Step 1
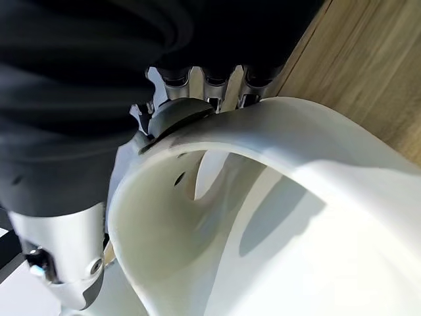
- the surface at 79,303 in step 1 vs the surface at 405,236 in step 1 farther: the surface at 79,303 in step 1
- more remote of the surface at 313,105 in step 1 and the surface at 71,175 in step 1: the surface at 313,105 in step 1
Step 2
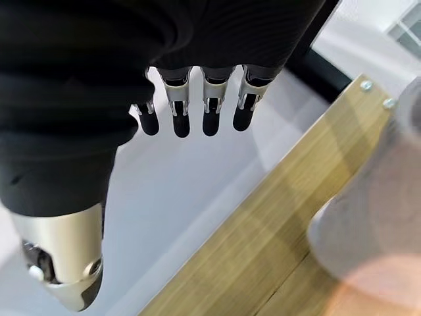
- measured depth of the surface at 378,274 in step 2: 0.123 m
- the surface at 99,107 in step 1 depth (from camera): 0.050 m
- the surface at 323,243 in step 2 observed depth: 0.156 m
